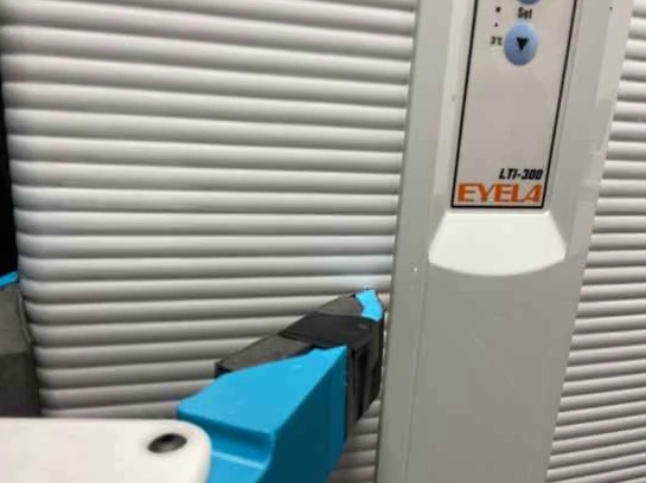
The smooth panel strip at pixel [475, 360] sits 21.1 cm from the camera.
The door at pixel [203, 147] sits 16.7 cm from the camera.
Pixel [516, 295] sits 20.8 cm from the camera.
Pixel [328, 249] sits 18.4 cm from the camera.
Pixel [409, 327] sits 20.0 cm from the camera.
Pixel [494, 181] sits 19.7 cm from the camera.
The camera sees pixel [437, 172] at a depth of 19.1 cm.
